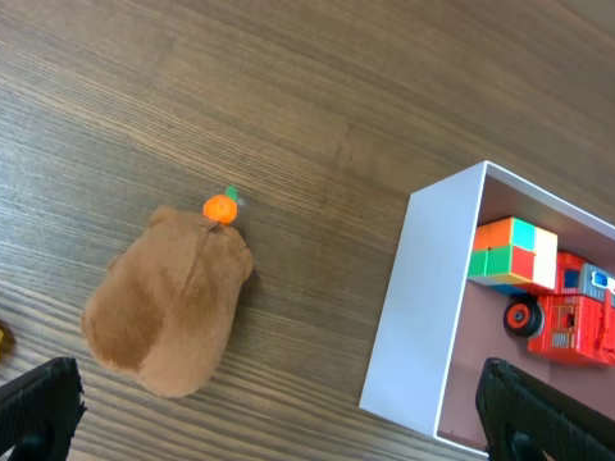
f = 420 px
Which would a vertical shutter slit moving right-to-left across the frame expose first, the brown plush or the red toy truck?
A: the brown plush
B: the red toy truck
B
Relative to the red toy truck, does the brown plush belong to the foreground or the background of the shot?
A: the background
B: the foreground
B
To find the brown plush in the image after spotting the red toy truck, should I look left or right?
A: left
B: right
A
